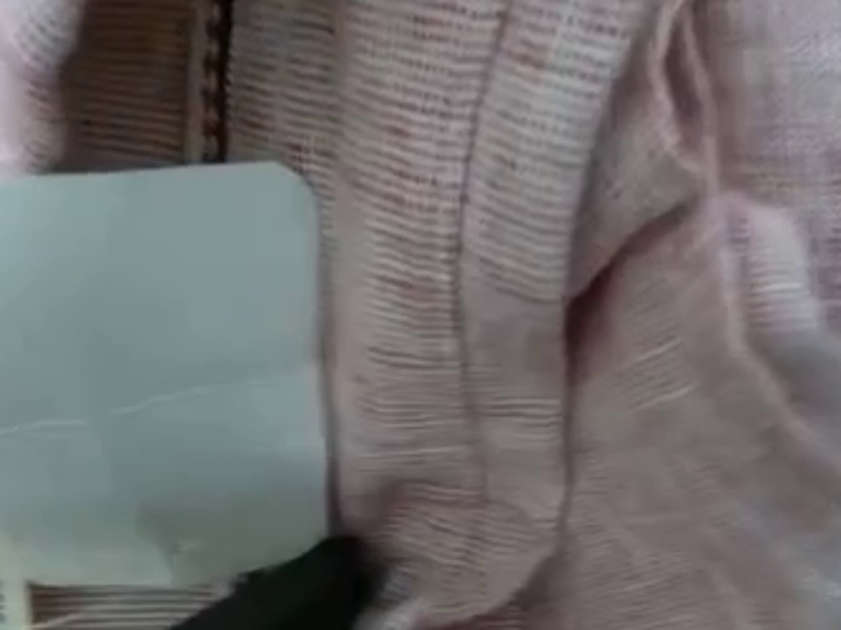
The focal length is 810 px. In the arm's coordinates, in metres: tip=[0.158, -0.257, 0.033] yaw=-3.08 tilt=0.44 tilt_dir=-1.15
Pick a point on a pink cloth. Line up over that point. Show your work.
Pink cloth: at (661, 352)
Spot straight below the gripper: (591, 569)
Gap right in the picture ~ 0.010 m
Gap up in the picture ~ 0.025 m
Picture right, in the arm's axes = (cos(yaw), sin(yaw)) = (cos(-3.08), sin(-3.08)) = (-0.998, -0.062)
Picture up, in the arm's axes = (-sin(yaw), cos(yaw)) = (0.062, -0.998)
Move = gap right * picture right + gap up * picture up = 0.010 * (-0.998, -0.062) + 0.025 * (0.062, -0.998) = (-0.008, -0.026) m
New position = tip + move = (0.158, -0.257) + (-0.008, -0.026) = (0.150, -0.283) m
Length of the move = sqrt((-0.008)**2 + (-0.026)**2) = 0.027 m
Lined up to begin with (within 0.02 m)? 0.027 >= 0.02, so no
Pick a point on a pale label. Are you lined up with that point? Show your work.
Pale label: at (109, 352)
Spot straight below the gripper: (591, 569)
Gap right in the picture ~ -0.054 m
Gap up in the picture ~ 0.027 m
Picture right, in the arm's axes = (cos(yaw), sin(yaw)) = (cos(-3.08), sin(-3.08)) = (-0.998, -0.062)
Picture up, in the arm's axes = (-sin(yaw), cos(yaw)) = (0.062, -0.998)
Move = gap right * picture right + gap up * picture up = -0.054 * (-0.998, -0.062) + 0.027 * (0.062, -0.998) = (0.056, -0.024) m
New position = tip + move = (0.158, -0.257) + (0.056, -0.024) = (0.214, -0.281) m
Length of the move = sqrt(0.056**2 + (-0.024)**2) = 0.061 m
Lined up (within 0.02 m)? 0.061 >= 0.02, so no
